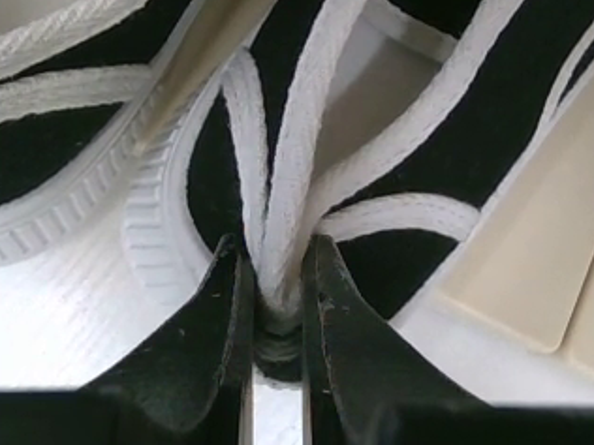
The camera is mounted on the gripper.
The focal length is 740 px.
**Question:** Of the surface at (335,340) and the surface at (585,393), is the latter farther from the camera? Return a boolean.
**Answer:** True

**Question:** Of the surface at (89,415) and the surface at (549,248), is the latter farther from the camera? Return a boolean.
**Answer:** True

**Question:** Of the surface at (487,46) and the surface at (59,372), is the latter farther from the camera? Return a boolean.
**Answer:** True

**Question:** What's the depth to the surface at (47,335)?
**Answer:** The depth is 0.216 metres.

**Question:** Length of the straight line joining the surface at (585,393) and the surface at (487,46)?
**Answer:** Estimated: 0.119 metres.

